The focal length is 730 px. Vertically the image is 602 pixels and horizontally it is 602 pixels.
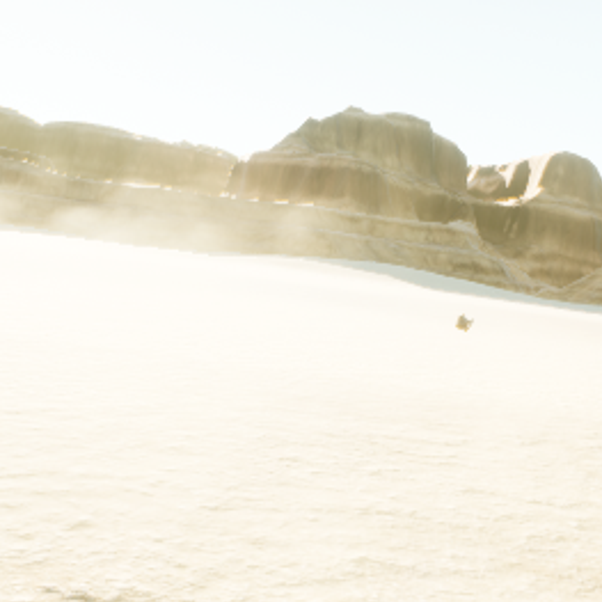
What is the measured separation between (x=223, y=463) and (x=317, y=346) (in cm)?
795

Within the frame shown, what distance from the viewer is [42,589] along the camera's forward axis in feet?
9.59

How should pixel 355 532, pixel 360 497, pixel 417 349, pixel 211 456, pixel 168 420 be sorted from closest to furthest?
pixel 355 532 → pixel 360 497 → pixel 211 456 → pixel 168 420 → pixel 417 349

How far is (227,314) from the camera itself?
56.3ft

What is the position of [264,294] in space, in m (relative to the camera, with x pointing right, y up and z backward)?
(-1.34, 0.04, -28.00)

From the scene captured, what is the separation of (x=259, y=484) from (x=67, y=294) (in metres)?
13.6

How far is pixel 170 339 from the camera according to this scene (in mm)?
11431

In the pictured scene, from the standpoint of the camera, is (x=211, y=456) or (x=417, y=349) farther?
(x=417, y=349)

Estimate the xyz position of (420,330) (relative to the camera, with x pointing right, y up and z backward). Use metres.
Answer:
(3.21, -0.92, -19.70)

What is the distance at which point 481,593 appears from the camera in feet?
10.9

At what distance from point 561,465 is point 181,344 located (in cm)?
639

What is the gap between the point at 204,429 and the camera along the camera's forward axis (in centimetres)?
600

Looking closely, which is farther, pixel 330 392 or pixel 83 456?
pixel 330 392

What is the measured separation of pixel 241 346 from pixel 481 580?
8.40 m

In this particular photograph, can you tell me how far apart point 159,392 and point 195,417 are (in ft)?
3.40

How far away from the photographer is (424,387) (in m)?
9.71

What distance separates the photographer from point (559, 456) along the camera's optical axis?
21.4 feet

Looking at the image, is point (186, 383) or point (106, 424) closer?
point (106, 424)

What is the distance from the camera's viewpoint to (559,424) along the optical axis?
8191mm

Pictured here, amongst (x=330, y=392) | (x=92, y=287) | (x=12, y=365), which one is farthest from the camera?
(x=92, y=287)

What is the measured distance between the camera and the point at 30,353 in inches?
341

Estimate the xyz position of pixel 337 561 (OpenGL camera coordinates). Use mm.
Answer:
(186, -1332, -3537)

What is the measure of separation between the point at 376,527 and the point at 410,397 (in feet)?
15.8
